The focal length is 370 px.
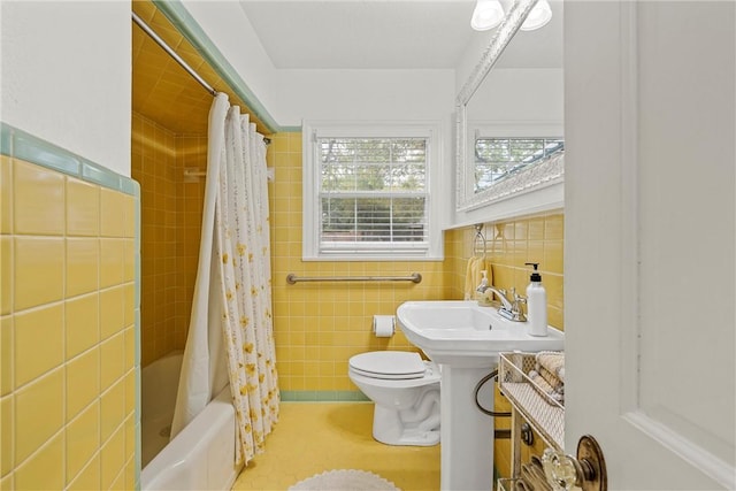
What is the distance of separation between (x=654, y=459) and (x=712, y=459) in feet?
0.22

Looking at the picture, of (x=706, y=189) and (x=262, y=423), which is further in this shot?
(x=262, y=423)

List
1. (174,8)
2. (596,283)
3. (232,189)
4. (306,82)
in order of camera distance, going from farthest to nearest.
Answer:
(306,82), (232,189), (174,8), (596,283)

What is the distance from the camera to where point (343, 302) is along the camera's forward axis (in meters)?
2.56

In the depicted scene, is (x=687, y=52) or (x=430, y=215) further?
(x=430, y=215)

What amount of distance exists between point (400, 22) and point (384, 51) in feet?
1.00

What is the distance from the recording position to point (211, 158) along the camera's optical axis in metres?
1.72

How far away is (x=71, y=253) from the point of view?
691mm

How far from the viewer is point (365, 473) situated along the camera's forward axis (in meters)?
1.80

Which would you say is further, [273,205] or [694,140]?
[273,205]

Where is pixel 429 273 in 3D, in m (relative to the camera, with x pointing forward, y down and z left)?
(2.55, 0.19, -0.42)

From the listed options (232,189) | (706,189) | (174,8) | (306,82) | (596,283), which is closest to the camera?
(706,189)

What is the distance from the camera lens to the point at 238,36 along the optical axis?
1.83m

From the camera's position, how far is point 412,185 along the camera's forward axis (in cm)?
257

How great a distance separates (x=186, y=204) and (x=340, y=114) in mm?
1258

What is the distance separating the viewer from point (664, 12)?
35 cm

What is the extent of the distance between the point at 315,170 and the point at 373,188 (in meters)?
0.41

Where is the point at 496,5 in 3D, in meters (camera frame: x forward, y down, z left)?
(1.55, -1.00, -0.53)

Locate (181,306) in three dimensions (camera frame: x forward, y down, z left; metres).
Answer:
(2.63, 0.43, 1.33)

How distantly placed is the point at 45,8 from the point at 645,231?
3.24 feet

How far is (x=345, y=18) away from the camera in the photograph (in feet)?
6.47

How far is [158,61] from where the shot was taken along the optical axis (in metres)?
1.52

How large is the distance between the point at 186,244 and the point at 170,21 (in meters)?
1.71
